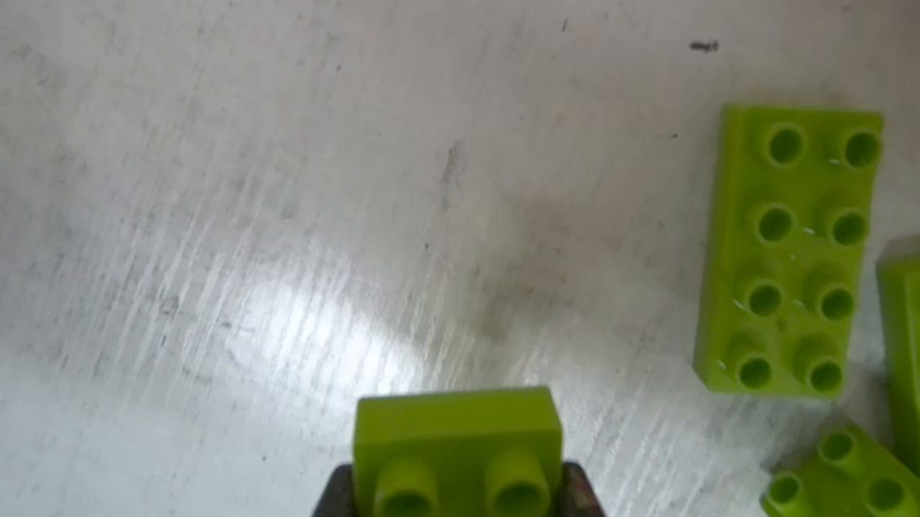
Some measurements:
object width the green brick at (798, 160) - 4 centimetres
